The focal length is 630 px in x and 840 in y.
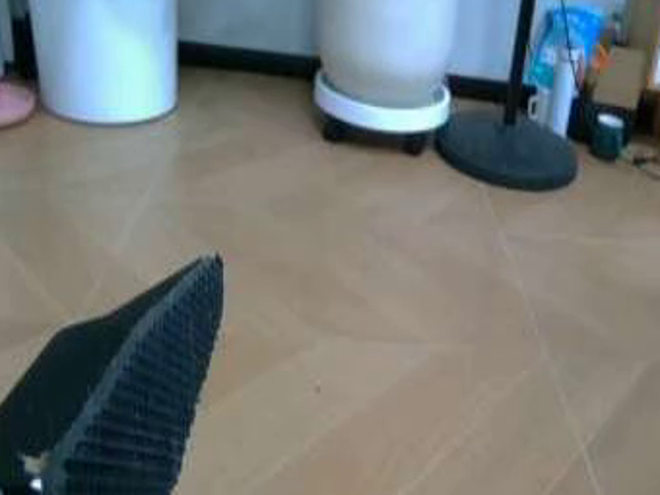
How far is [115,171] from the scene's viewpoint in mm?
1534

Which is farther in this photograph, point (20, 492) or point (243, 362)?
point (243, 362)

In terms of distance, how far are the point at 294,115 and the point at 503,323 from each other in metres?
0.957

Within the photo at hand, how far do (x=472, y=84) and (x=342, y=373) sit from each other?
137.5cm

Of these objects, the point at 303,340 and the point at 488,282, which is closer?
the point at 303,340

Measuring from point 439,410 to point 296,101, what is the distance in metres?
1.205

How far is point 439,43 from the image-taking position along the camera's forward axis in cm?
166.4

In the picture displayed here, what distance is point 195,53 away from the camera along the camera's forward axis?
2.180 m

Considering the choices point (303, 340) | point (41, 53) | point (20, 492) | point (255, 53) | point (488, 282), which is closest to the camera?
point (20, 492)

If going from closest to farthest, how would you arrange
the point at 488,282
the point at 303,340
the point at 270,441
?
the point at 270,441 < the point at 303,340 < the point at 488,282

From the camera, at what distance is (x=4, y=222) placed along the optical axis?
1.327m

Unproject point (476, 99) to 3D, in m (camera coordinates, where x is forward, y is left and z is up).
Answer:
(2.195, -0.527, 0.396)

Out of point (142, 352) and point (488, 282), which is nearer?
point (142, 352)

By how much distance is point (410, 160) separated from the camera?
5.680ft

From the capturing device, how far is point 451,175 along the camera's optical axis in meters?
1.675

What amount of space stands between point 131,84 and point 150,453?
5.692 feet

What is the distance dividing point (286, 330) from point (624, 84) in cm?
134.8

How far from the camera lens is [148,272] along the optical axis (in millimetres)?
1220

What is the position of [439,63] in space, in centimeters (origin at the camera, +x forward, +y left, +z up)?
(169.3, -30.4, 37.8)

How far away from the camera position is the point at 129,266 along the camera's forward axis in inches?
48.54

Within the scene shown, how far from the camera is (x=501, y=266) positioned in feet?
4.369

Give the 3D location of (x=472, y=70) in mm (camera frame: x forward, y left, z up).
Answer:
(2177, -509, 469)

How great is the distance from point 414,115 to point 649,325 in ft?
2.502
